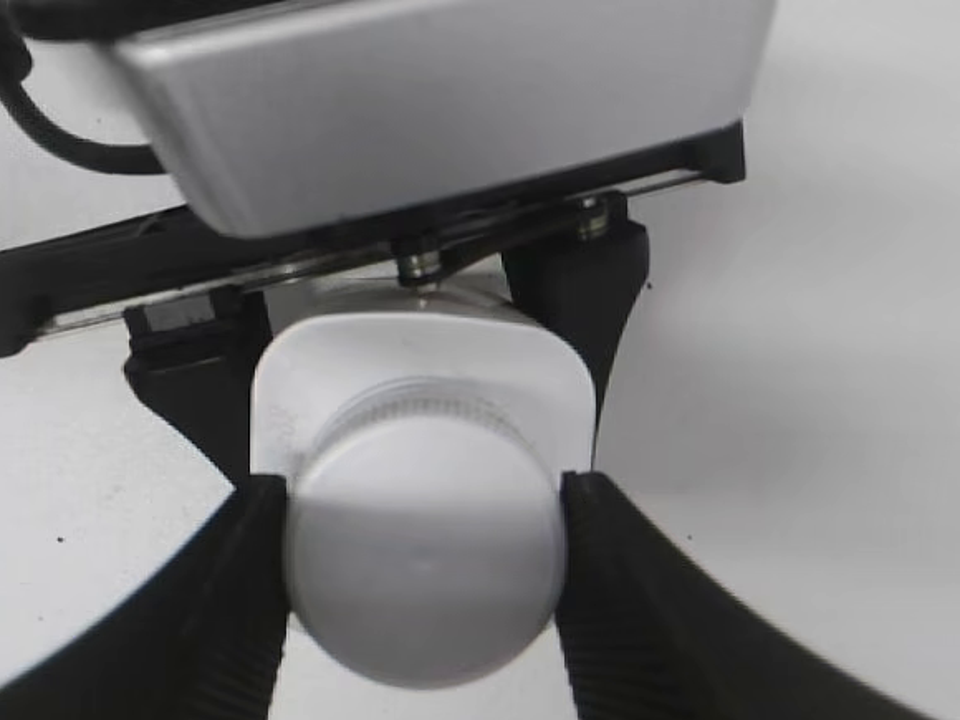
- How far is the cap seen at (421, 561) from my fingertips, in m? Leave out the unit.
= 0.017
